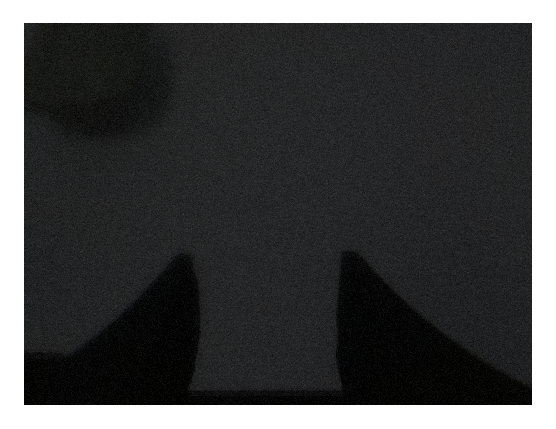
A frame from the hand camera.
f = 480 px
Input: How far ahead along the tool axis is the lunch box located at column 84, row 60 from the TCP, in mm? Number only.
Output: 329
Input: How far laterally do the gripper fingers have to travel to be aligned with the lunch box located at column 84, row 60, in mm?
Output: left 149
